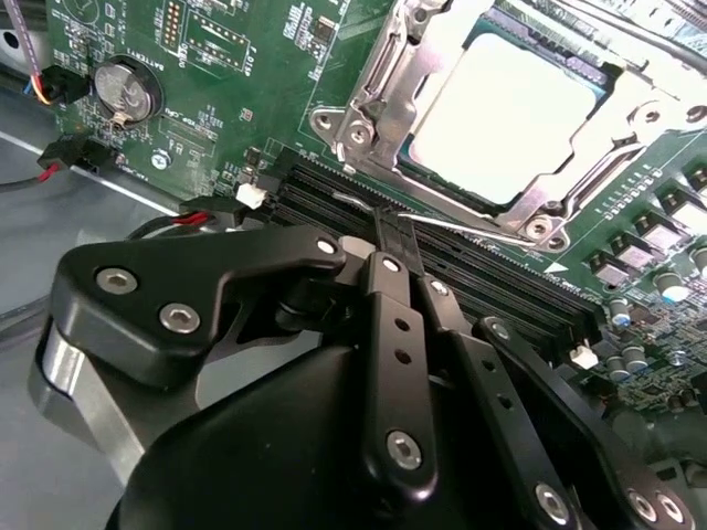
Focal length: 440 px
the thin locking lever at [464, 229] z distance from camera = 16.2 centimeters
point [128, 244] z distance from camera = 8.2 centimeters
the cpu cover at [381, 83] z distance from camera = 12.8 centimeters
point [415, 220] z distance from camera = 16.2 centimeters
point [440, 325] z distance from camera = 11.0 centimeters
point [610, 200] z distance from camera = 14.4 centimeters
